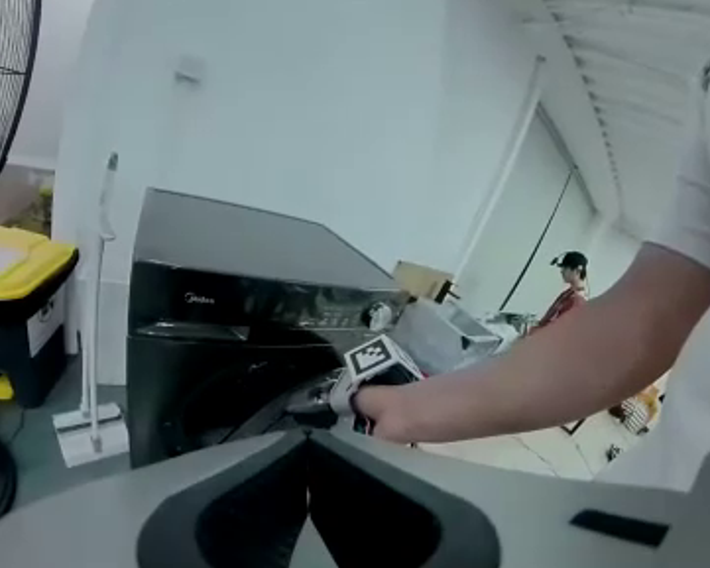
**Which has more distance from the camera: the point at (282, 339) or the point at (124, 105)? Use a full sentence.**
Given the point at (124, 105) and the point at (282, 339), the farther one from the lens is the point at (124, 105).

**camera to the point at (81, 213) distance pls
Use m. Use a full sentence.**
In camera coordinates, the point at (81, 213) has a depth of 0.757 m.

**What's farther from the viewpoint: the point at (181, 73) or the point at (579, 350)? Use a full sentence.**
Ranking the point at (181, 73) and the point at (579, 350) by depth, the farther comes out as the point at (181, 73).

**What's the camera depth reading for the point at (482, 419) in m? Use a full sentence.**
The distance from the camera to the point at (482, 419) is 0.267 m.

